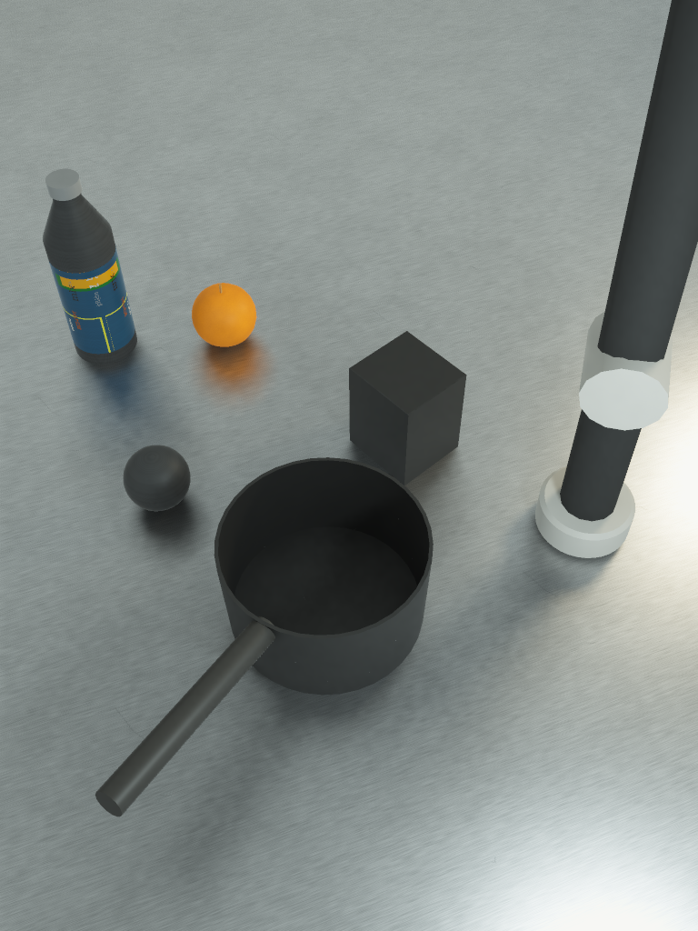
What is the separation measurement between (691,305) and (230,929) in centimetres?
77.6

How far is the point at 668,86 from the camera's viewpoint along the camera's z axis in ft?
1.84

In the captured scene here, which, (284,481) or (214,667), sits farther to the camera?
(284,481)

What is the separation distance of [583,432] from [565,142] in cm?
62.6

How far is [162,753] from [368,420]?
0.38 m

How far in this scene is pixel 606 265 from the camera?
1126 millimetres

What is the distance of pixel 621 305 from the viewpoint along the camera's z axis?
2.244 ft

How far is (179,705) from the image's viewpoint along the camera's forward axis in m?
0.68

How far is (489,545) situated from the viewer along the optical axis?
0.89 metres

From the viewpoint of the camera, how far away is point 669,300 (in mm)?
670

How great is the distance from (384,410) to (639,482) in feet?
0.83

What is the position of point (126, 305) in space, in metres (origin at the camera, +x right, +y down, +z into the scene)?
(-0.224, -0.162, 1.009)

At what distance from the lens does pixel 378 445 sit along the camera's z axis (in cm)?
92.6

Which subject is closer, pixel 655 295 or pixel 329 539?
pixel 655 295

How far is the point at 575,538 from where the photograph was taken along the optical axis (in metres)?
0.86

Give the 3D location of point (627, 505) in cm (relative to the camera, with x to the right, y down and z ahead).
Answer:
(24.3, 3.5, 87.1)

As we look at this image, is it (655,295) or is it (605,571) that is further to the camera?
(605,571)
